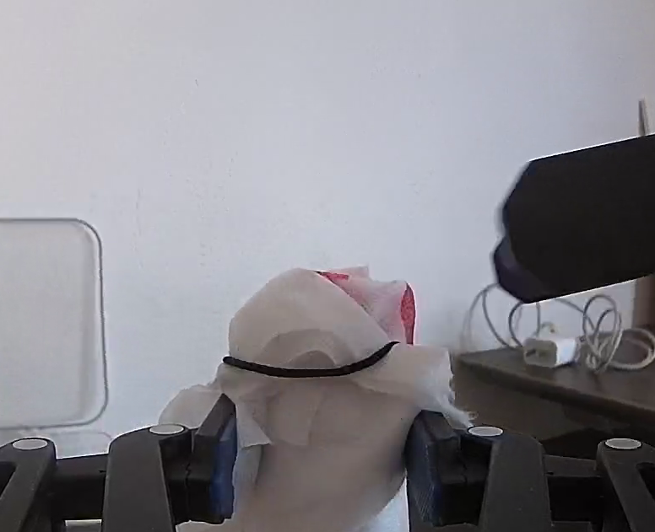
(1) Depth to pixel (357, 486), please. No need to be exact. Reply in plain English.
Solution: Pixel (357, 486) has a depth from the camera of 12 cm.
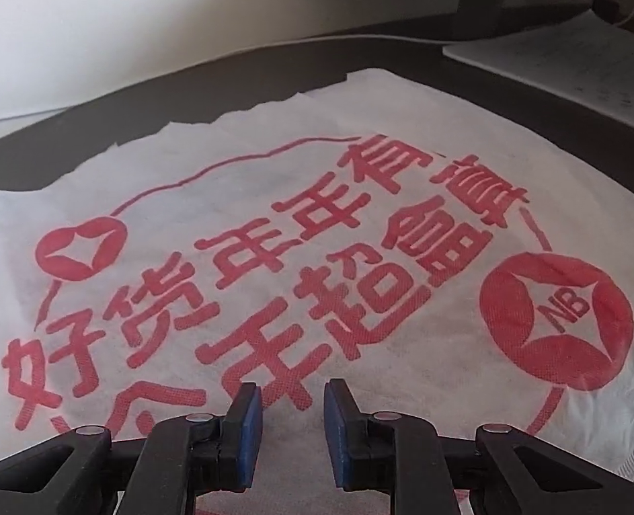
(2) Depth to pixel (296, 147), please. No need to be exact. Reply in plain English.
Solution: Pixel (296, 147) has a depth from the camera of 33 cm.
